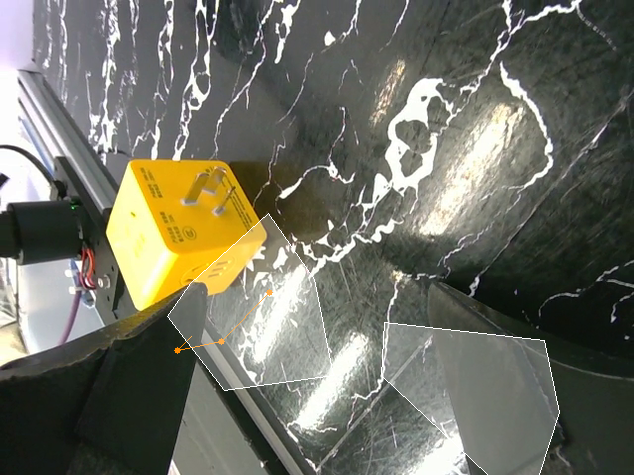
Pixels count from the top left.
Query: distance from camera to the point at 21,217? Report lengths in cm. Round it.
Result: 36 centimeters
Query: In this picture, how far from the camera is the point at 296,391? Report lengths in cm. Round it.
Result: 22 centimeters
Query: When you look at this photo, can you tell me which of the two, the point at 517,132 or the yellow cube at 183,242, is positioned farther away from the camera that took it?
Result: The yellow cube at 183,242
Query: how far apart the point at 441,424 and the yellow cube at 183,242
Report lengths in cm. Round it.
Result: 14 centimeters
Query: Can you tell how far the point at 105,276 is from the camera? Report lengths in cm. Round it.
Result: 38 centimeters
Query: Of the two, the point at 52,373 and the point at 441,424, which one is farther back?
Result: The point at 441,424
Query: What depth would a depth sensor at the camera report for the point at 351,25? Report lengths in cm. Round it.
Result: 16 centimeters
